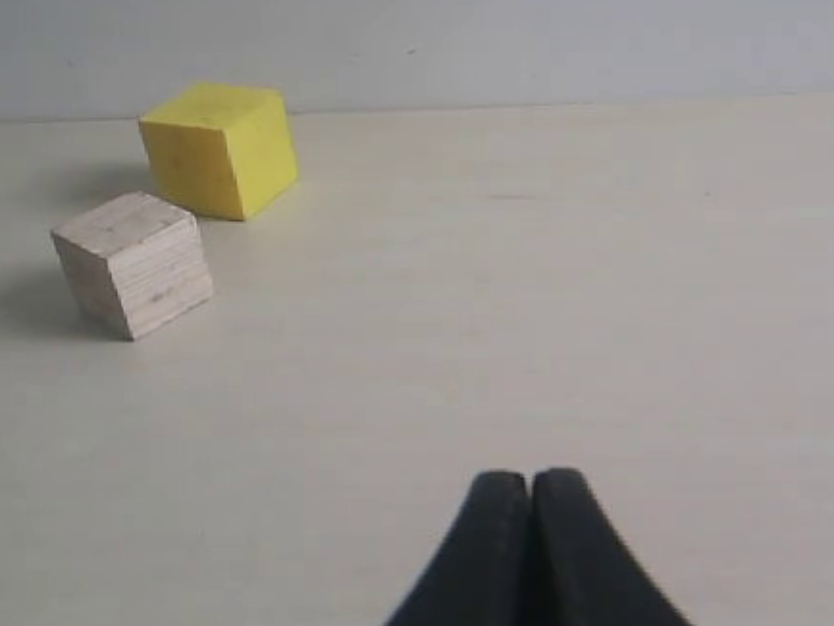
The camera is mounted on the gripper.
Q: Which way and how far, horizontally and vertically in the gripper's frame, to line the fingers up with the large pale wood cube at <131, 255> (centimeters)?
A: Move 18.2 centimeters left and 7.6 centimeters down.
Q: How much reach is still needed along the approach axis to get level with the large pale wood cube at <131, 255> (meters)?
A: Looks like 0.333 meters.
